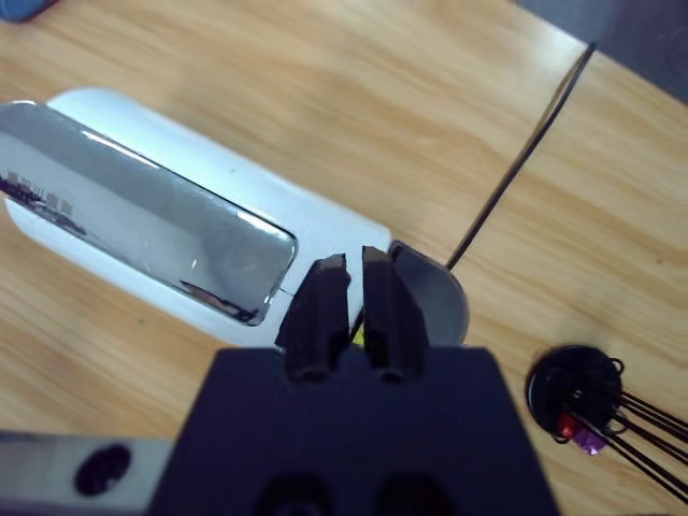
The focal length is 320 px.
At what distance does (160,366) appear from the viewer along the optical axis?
381mm

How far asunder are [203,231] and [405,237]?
0.839 feet

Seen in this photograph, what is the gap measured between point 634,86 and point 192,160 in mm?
478

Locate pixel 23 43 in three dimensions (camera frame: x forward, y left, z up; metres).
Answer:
(0.368, 0.412, 0.286)

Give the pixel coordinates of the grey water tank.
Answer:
(435, 296)

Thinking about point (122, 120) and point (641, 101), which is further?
point (641, 101)

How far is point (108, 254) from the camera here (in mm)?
158

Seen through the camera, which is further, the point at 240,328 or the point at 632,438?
the point at 632,438

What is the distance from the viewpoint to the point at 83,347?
0.38m

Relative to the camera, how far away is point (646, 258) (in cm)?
36.5

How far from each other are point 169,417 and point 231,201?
34.7cm

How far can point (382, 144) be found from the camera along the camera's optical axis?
0.37 meters

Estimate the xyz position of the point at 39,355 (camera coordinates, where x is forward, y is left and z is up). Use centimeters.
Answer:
(38.3, 38.7, -10.2)

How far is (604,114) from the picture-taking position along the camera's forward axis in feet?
1.18

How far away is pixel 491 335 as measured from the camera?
373 millimetres

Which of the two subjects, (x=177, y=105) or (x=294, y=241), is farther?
(x=177, y=105)

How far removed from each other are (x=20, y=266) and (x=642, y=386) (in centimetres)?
76.5

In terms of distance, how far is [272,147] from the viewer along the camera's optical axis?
1.212 feet
